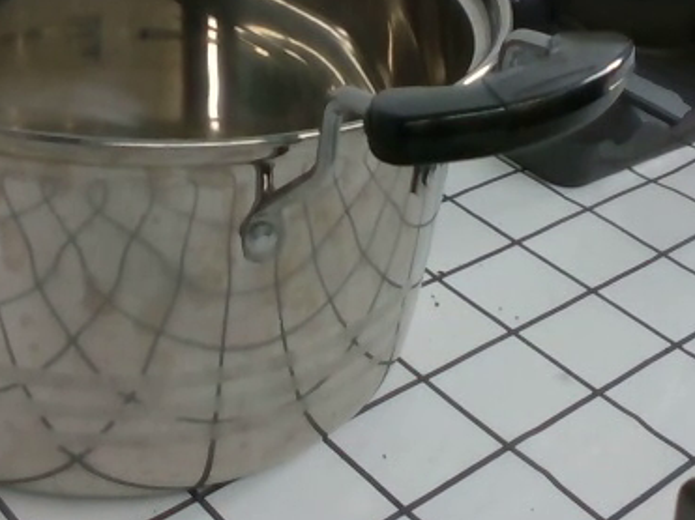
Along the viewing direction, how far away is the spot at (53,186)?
About 25.4 centimeters
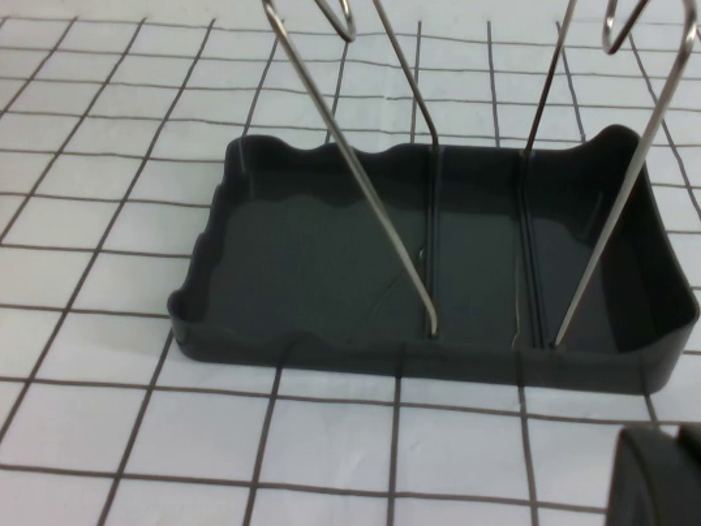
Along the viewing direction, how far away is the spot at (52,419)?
About 31.1 centimeters
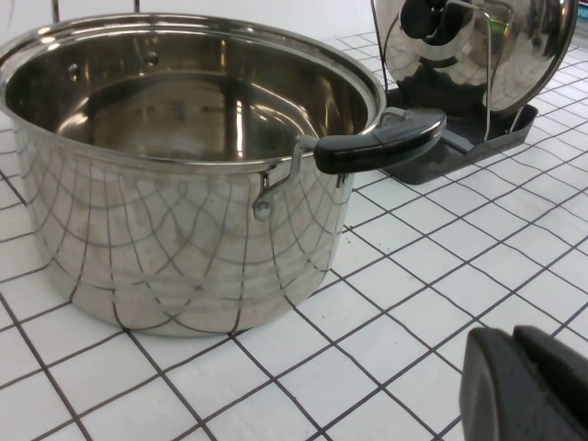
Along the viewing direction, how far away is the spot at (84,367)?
About 31.1 centimeters
